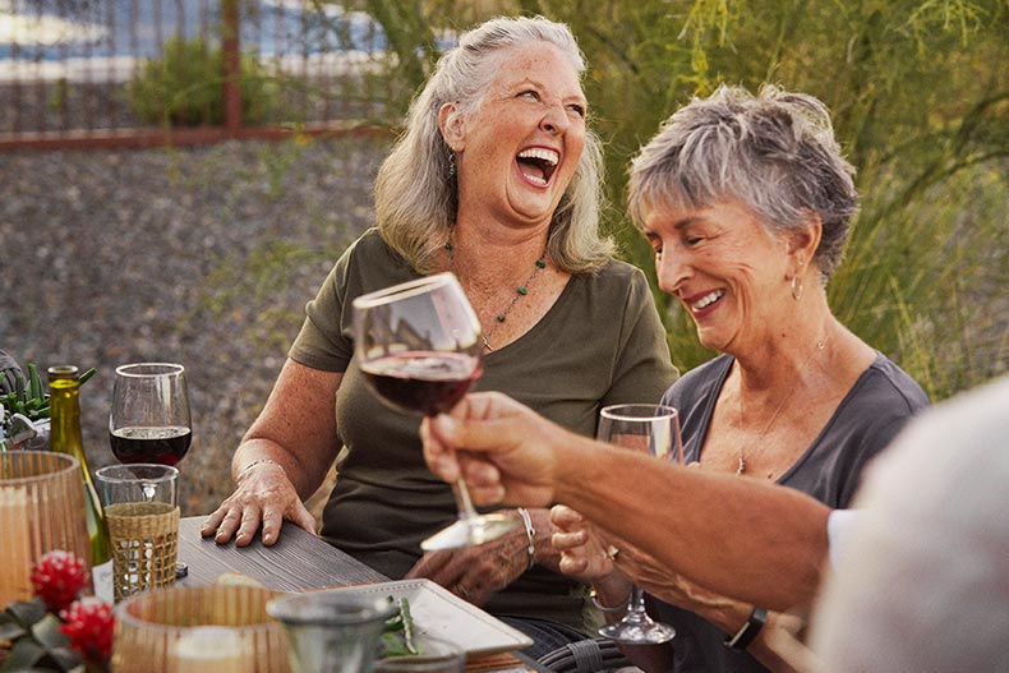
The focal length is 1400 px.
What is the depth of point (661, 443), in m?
1.920
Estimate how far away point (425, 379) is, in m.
1.592
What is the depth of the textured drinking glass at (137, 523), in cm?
199.8
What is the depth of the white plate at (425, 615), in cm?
194.1
